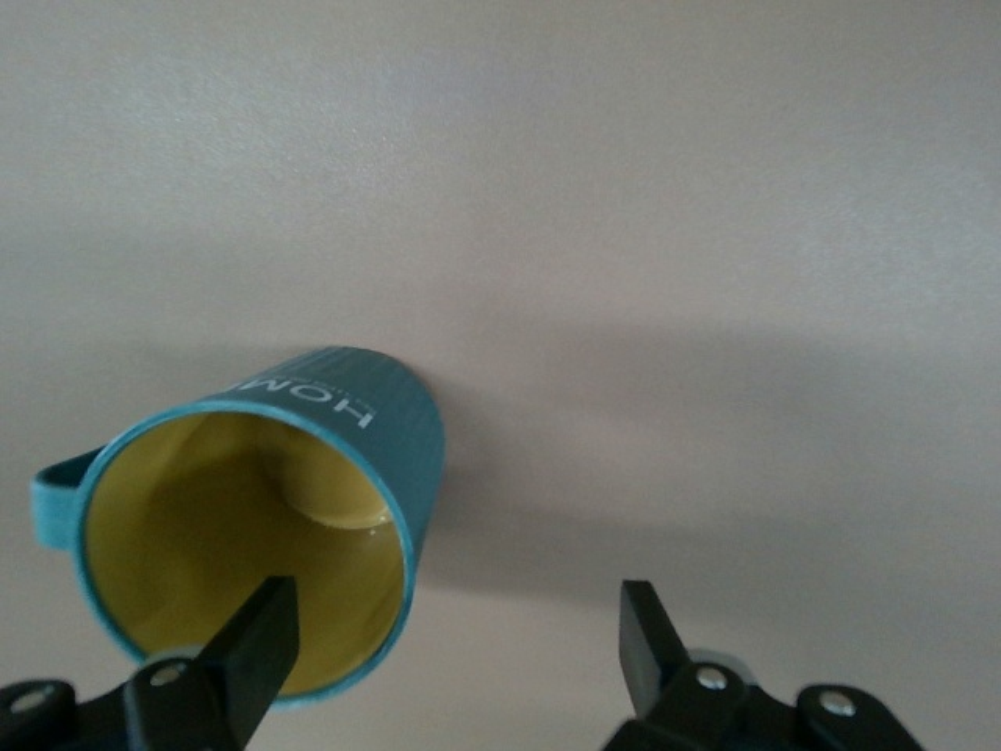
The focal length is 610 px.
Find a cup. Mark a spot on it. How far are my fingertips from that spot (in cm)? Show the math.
Where the fingertips would meet: pixel (464, 598), depth ~ 16.4 cm
Cup: pixel (301, 473), depth ~ 23.4 cm
Ahead = object depth - fingertip depth = 23.4 - 16.4 = 7.0 cm
Right of the fingertips ~ -6.8 cm
Down from the fingertips ~ -2.3 cm
Distance = sqrt(ahead**2 + right**2 + down**2) = sqrt(7.0**2 + (-6.8)**2 + (-2.3)**2) = 10.0 cm
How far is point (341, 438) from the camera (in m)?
0.134
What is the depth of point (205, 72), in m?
0.205
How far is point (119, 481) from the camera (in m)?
0.154
